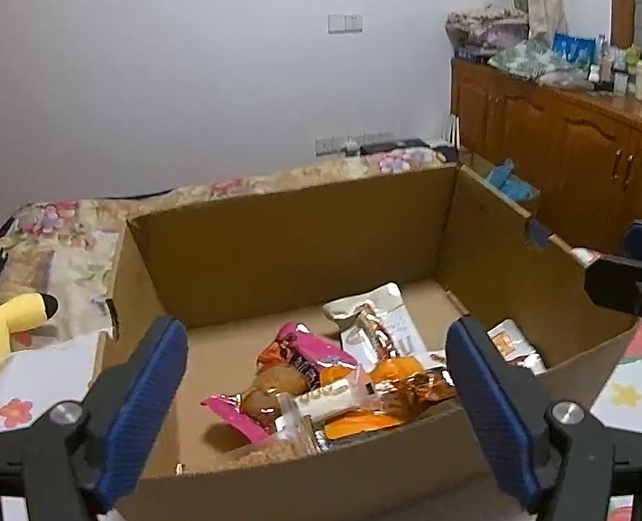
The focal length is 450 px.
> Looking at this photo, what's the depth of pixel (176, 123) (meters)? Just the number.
1.91
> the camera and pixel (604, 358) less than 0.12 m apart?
no
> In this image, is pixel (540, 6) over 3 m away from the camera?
no
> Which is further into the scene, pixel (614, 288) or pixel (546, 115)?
pixel (546, 115)
